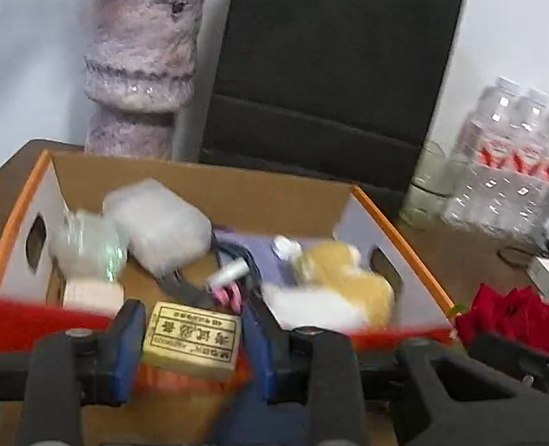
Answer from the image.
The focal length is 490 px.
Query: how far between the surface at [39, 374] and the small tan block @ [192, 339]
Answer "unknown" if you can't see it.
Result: Somewhere around 6.2 centimetres.
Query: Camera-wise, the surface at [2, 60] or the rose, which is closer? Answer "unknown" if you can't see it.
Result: That would be the rose.
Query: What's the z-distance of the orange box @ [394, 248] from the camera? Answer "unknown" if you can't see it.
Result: Somewhere near 44.3 centimetres.
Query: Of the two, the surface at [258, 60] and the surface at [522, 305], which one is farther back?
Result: The surface at [258, 60].
